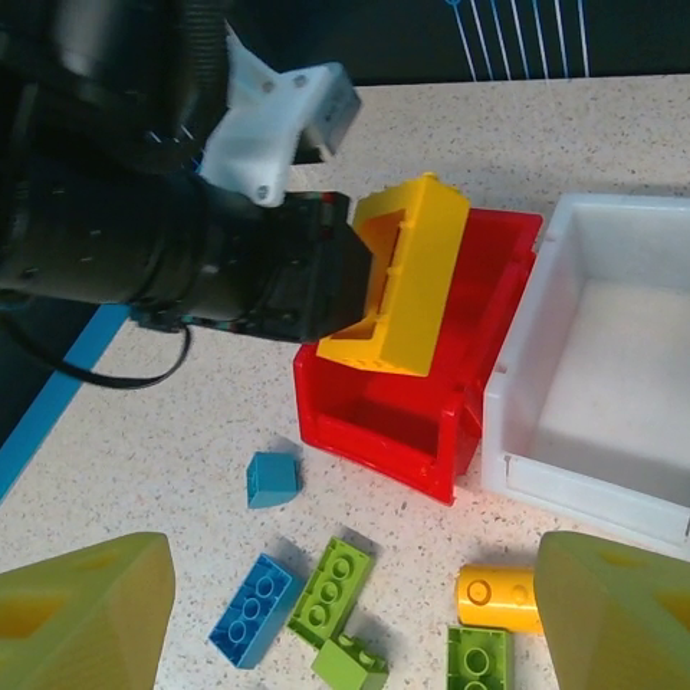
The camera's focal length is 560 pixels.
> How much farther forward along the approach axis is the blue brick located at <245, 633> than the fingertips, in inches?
approximately 6.7 in
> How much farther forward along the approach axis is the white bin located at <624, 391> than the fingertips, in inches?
approximately 9.2 in
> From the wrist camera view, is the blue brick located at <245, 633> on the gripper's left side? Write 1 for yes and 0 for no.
1
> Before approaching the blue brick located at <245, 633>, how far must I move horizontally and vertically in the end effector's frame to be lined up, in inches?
2.6 in to the left / 9.7 in down
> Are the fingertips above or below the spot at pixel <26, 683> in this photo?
above
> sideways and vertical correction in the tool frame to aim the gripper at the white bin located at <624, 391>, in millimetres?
172 mm to the right / 105 mm down
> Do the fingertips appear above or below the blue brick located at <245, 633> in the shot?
above
